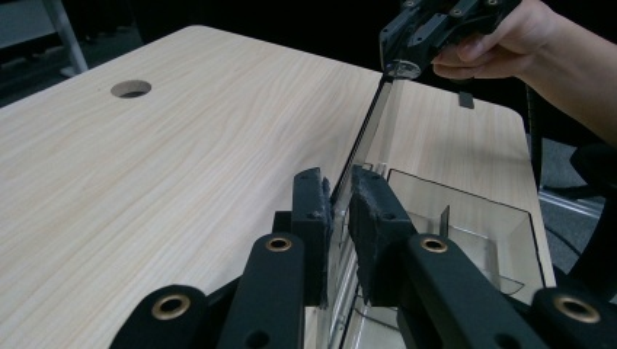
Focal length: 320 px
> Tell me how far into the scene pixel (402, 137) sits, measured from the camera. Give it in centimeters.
It's roughly 40.5 cm from the lens.
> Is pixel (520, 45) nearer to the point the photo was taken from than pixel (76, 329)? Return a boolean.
False
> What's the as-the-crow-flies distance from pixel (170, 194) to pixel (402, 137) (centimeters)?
Around 28.0 cm, point to point.
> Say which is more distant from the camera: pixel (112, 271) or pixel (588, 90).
Pixel (588, 90), by depth.
